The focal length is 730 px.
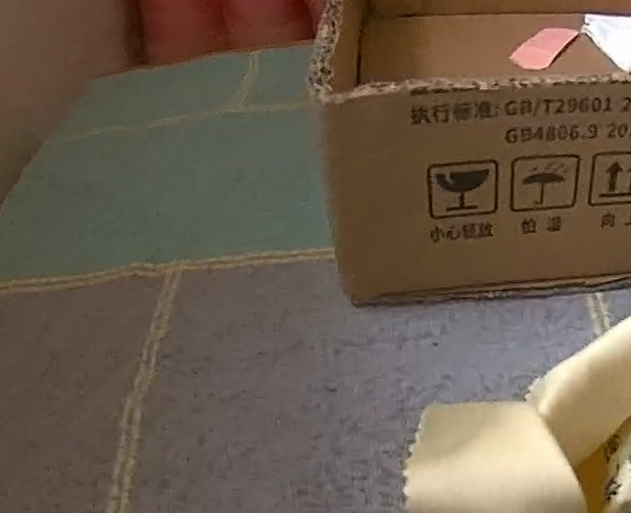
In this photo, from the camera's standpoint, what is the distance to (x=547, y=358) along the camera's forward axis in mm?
209

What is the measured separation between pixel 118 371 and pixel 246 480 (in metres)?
0.067

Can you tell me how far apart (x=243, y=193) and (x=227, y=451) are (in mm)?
133

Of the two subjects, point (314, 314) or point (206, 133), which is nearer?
point (314, 314)

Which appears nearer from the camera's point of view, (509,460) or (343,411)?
(509,460)

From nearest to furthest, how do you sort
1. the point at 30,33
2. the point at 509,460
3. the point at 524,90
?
the point at 509,460 < the point at 524,90 < the point at 30,33

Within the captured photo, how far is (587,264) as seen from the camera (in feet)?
0.730

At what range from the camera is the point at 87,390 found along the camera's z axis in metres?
0.230

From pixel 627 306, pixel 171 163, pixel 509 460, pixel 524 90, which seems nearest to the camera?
pixel 509 460

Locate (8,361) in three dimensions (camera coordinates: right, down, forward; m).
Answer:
(-0.113, 0.033, 0.248)

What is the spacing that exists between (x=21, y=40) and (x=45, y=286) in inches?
8.86

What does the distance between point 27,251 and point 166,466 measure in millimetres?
146

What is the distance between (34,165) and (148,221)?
0.366ft

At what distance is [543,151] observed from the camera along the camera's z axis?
0.651ft

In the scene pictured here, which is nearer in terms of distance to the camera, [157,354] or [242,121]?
[157,354]

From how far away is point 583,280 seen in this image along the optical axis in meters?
0.227

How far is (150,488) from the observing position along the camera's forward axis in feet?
0.637

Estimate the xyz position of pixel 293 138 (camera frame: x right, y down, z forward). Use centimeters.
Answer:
(-1.1, -5.5, 33.8)

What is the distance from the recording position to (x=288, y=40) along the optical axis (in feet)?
2.214

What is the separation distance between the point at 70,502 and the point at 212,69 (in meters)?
0.289

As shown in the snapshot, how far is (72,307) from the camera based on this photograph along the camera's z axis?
26.5cm

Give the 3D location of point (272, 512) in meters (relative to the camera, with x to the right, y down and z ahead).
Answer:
(-0.013, 0.065, 0.182)

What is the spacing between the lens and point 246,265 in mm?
267
